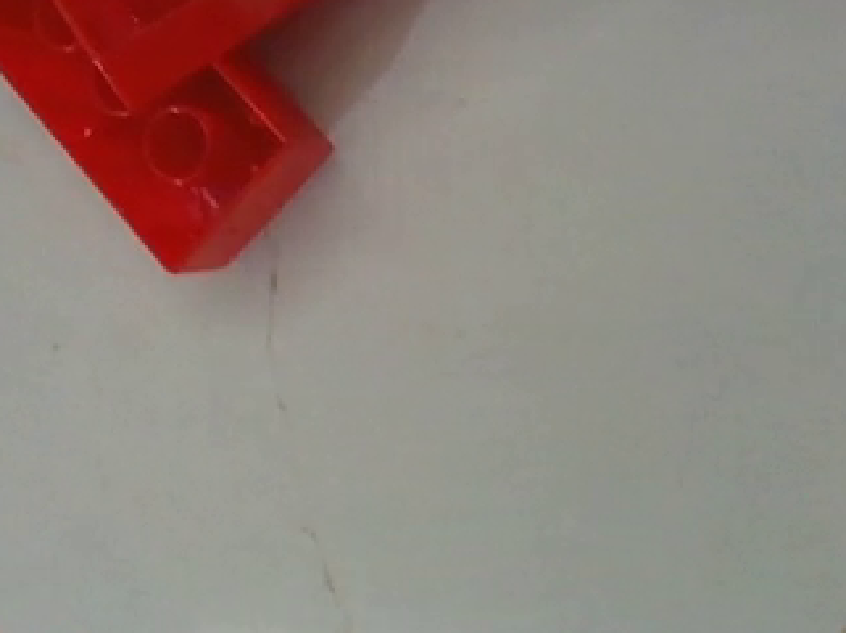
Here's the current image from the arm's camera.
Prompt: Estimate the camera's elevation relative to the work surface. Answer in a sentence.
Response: It's 173 mm up.

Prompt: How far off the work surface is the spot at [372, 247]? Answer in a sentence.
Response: It's 0 mm up.

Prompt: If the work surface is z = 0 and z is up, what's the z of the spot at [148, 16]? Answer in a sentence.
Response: Its height is 40 mm.

